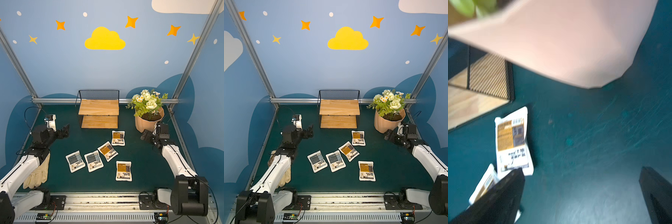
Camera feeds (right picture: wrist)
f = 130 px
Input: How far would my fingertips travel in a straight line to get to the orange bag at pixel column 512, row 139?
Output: Close to 22.0 centimetres.
